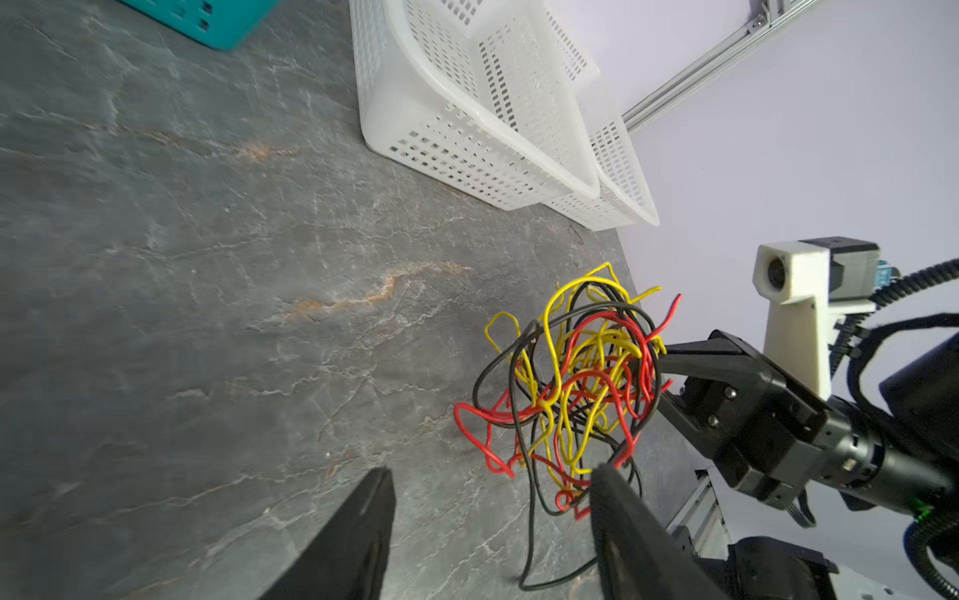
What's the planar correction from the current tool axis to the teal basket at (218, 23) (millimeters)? To line the gripper up with the teal basket at (218, 23) in its own frame, it should move 153 mm left and 132 mm up.
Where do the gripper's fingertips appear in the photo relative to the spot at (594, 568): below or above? The gripper's fingertips appear above the spot at (594, 568) in the photo.
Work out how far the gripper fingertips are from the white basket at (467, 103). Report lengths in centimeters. Distance from the claw tips to the white basket at (467, 103) is estimated at 20.3 cm.
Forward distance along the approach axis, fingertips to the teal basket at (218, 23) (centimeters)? The remaining forward travel before the fingers are even with the teal basket at (218, 23) is 18.2 cm.
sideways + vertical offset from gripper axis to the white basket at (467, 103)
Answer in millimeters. The sideways and vertical offset from the gripper's axis to the white basket at (467, 103) is 8 mm left and 94 mm up.
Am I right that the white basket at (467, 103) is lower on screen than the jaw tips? No.
